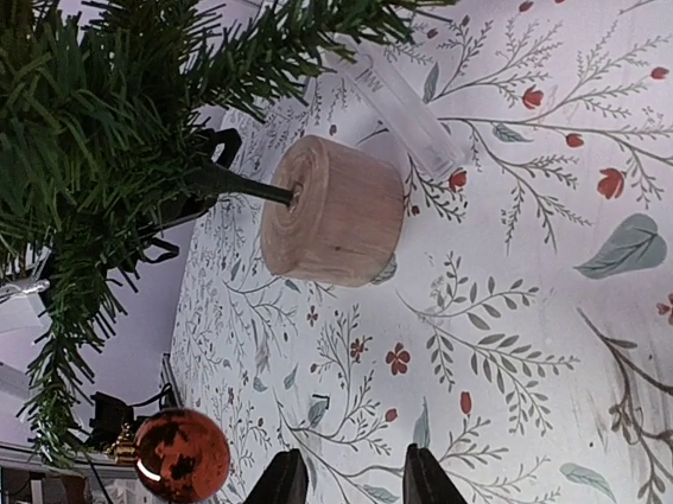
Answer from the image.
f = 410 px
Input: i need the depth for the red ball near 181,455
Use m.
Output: 0.152 m.
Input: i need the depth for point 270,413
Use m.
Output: 0.307 m.
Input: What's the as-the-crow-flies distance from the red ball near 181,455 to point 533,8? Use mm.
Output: 263 mm.
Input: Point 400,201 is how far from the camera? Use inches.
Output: 8.5 in.
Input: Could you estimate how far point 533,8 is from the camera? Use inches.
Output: 6.1 in.
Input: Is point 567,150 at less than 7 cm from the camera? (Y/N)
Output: N.
